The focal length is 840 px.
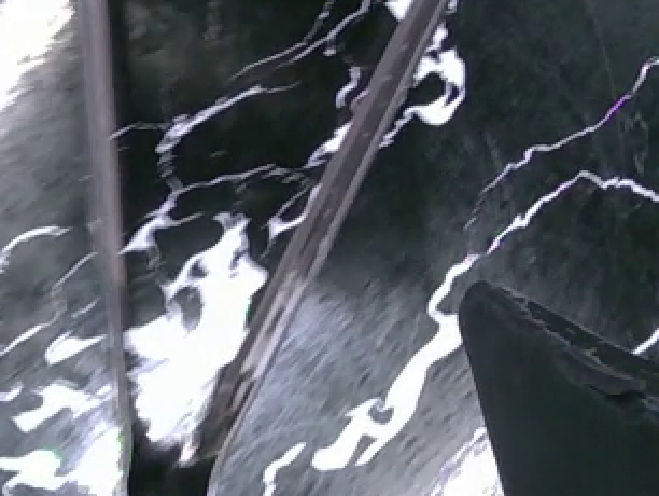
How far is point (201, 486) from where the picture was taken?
220mm

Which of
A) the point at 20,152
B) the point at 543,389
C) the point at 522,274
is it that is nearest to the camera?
the point at 543,389

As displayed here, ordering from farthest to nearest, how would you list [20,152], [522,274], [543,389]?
1. [522,274]
2. [20,152]
3. [543,389]

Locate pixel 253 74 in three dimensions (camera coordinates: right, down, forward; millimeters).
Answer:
(-18, -40, 193)

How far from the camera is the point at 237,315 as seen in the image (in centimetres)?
20.8

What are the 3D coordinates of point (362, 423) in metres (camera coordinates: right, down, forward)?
(0.008, 0.045, 0.221)

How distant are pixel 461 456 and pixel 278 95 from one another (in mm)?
106

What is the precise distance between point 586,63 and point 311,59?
0.066 m

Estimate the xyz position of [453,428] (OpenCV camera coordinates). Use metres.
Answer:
(0.031, 0.046, 0.225)

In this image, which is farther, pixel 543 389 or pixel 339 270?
pixel 339 270

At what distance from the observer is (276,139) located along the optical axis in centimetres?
19.8

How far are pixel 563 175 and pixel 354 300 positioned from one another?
5.9 centimetres

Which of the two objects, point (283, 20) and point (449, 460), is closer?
point (283, 20)

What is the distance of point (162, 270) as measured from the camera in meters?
0.203

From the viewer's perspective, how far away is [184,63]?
7.47 inches

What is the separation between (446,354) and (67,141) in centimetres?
10.8

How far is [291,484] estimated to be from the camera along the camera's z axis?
0.732ft

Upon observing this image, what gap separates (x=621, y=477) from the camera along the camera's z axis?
9.9cm

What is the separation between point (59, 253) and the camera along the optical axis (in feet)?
0.649

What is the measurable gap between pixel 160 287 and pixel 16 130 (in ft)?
0.167

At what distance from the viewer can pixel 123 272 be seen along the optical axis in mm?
201

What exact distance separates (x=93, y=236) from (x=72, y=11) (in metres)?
0.053
